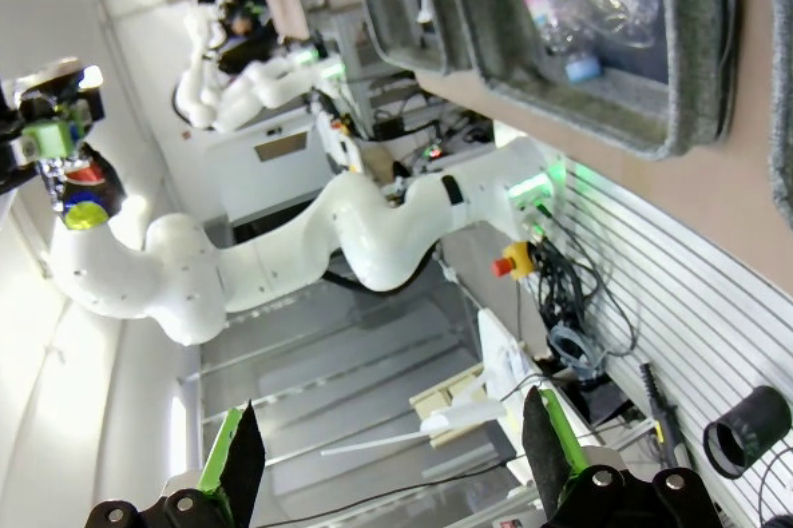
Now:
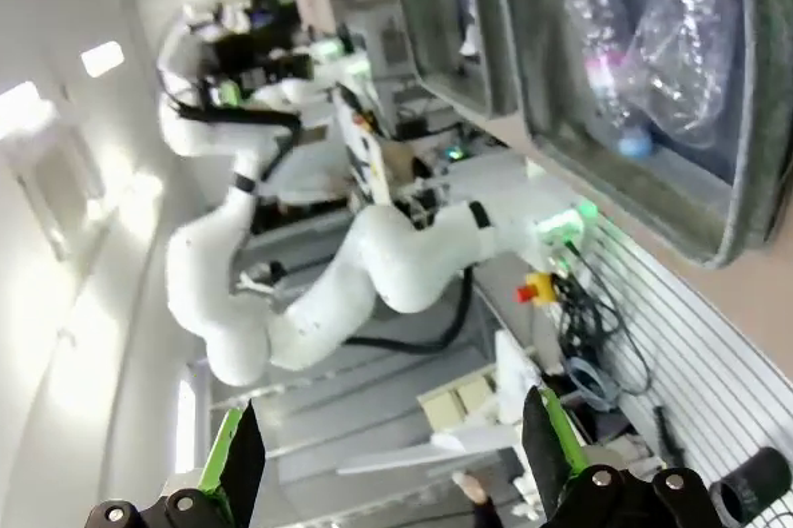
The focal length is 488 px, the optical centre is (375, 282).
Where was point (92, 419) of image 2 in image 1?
[83, 437]
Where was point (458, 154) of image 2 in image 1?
[435, 152]
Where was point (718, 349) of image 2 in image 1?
[699, 290]
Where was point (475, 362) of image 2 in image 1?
[465, 363]
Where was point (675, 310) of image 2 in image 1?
[652, 259]
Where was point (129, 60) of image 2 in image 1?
[110, 82]
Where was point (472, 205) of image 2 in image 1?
[444, 179]
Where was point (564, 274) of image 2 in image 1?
[539, 238]
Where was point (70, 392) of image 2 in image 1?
[60, 407]
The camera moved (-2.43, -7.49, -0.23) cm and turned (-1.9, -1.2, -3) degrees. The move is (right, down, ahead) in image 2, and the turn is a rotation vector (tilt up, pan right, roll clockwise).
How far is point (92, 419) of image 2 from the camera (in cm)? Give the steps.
Match in image 1: (83, 437)
Lens distortion: too large to triangulate
Depth ≈ 214.2 cm
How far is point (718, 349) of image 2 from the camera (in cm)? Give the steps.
Match in image 1: (699, 290)
Lens distortion: too large to triangulate
Depth ≈ 54.6 cm
